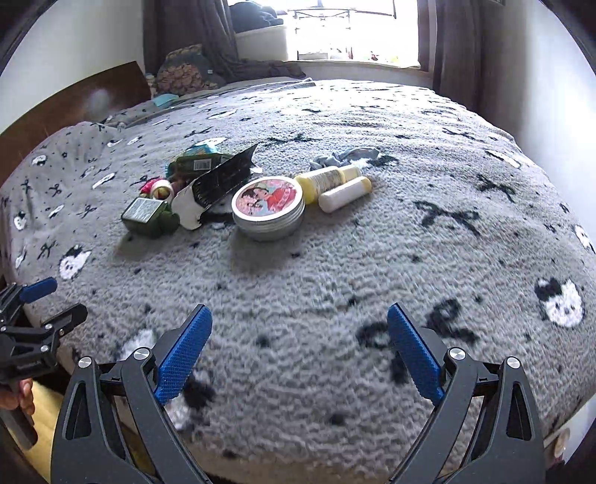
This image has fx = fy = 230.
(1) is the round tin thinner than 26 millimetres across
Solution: No.
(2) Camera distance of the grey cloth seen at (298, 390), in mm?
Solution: 114
